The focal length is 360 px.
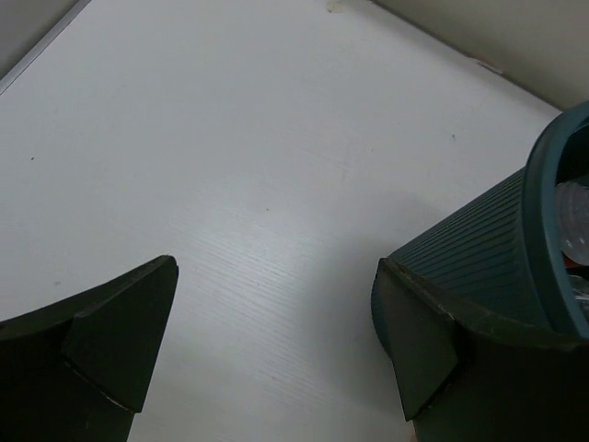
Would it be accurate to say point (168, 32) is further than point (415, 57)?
No

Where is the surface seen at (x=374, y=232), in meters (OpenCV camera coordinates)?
(0.104, 0.010, 0.434)

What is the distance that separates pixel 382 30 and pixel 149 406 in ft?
1.907

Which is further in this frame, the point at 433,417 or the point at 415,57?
the point at 415,57

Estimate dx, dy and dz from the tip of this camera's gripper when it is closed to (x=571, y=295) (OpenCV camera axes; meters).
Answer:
(0.141, 0.017, 0.021)

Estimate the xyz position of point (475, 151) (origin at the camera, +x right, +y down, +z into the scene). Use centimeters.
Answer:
(27.2, -10.6, 52.0)

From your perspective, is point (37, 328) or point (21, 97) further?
point (21, 97)

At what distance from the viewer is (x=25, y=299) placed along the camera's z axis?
322mm

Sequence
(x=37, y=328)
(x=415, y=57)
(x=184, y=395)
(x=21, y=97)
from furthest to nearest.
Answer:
(x=415, y=57)
(x=21, y=97)
(x=184, y=395)
(x=37, y=328)

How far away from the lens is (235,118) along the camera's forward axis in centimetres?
43.5

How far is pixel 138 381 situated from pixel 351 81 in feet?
1.571

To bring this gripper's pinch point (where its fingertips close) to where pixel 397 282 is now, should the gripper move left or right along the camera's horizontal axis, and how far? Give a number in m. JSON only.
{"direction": "right", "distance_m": 0.043}

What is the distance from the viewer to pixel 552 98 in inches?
24.28

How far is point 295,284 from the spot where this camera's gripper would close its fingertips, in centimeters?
24.5

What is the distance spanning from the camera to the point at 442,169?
49.2 cm

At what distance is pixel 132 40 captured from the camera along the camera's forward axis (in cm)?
43.3

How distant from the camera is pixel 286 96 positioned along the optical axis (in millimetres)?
465

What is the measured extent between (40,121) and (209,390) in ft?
1.064

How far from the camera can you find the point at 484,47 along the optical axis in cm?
58.6

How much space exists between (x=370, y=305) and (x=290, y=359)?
4.27 inches

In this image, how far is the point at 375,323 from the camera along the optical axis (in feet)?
1.296

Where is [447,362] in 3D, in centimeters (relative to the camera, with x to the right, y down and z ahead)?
(3.7, 3.2, 8.3)

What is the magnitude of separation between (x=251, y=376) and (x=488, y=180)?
41.3cm

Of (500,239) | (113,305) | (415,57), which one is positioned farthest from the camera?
(415,57)

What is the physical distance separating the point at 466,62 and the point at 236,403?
0.599 meters

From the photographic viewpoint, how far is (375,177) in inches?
18.10

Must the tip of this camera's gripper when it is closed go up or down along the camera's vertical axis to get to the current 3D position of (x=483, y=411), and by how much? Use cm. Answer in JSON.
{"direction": "down", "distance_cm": 1.9}
